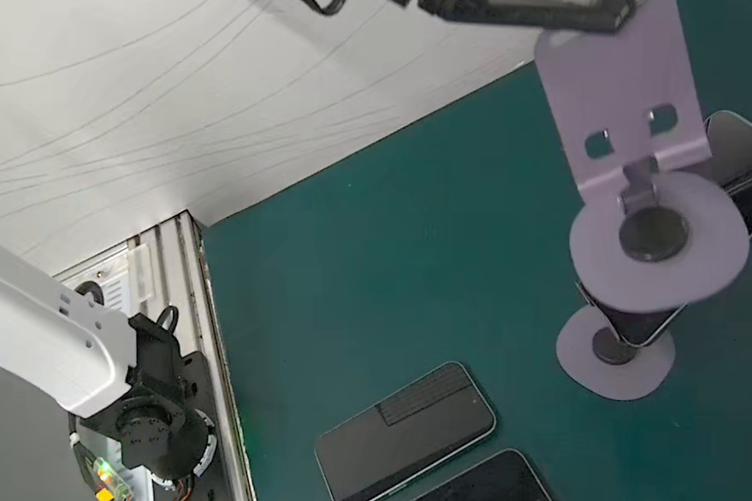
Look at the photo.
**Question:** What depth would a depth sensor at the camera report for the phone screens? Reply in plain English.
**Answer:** Approximately 48.5 centimetres.

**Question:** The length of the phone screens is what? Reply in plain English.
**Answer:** Roughly 14.9 centimetres.

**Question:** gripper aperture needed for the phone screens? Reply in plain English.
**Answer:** Close to 6.6 centimetres.

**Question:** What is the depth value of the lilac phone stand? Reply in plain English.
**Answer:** 26.4 centimetres.

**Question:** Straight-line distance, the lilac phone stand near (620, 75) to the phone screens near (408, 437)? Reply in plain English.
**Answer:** Roughly 31.5 centimetres.

